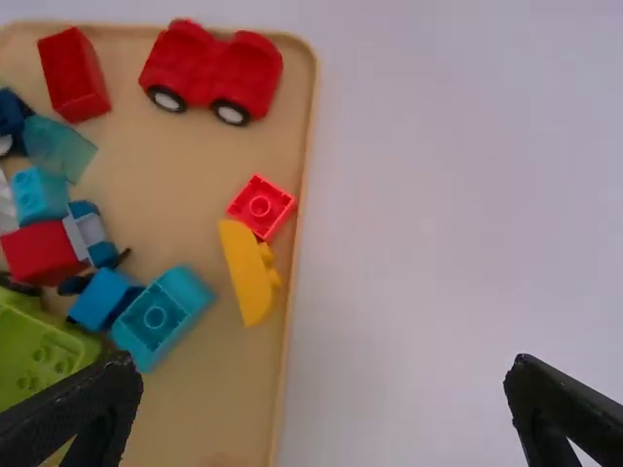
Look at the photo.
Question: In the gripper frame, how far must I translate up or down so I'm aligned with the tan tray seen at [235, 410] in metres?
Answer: 0.122 down

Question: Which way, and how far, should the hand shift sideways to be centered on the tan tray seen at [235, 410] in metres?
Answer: 0.052 left

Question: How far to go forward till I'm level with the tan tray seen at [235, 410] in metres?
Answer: 0.089

